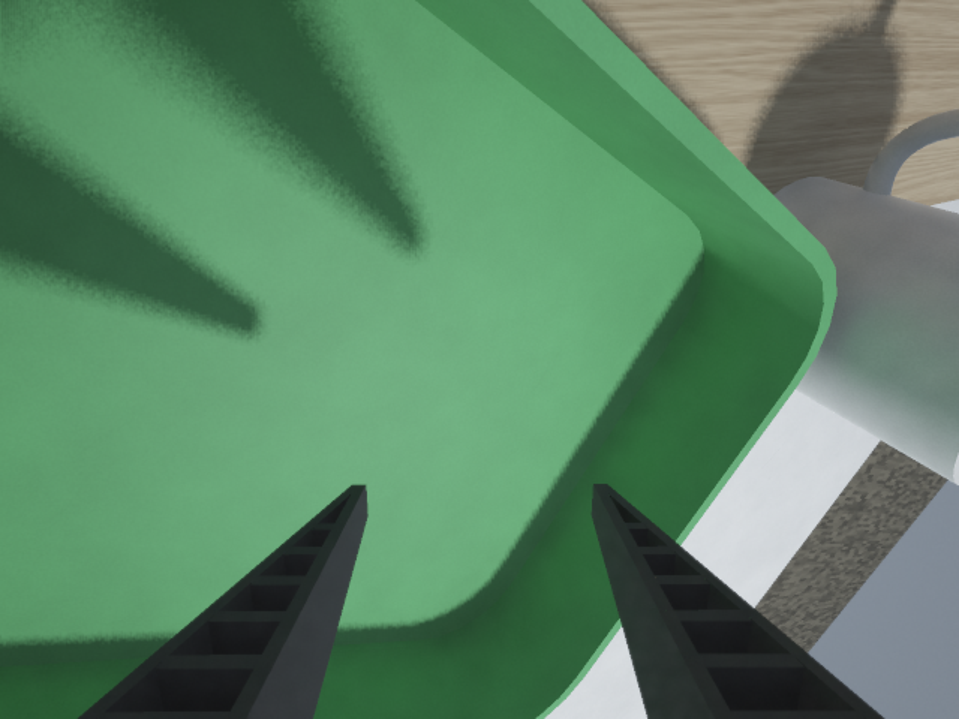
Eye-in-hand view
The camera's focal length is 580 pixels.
[request] is it lined up with pixel [406, 184] within 3 cm or not
(Y/N)
[reply] N.
[request] Where's the mug relative to you, gripper frame, all three ways? Report lengths in cm. Just the number. Use signs: + is right and down and forward.
[reply] (+14.1, -3.4, +7.1)
[request] How far is the bin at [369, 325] from the end of the gripper fingers? Report lengths in cm. Just the number.
[reply] 6.8
[request] How far apart are the jaw tips and pixel [161, 367]? Report lengths in cm. Just the number.
[reply] 9.2
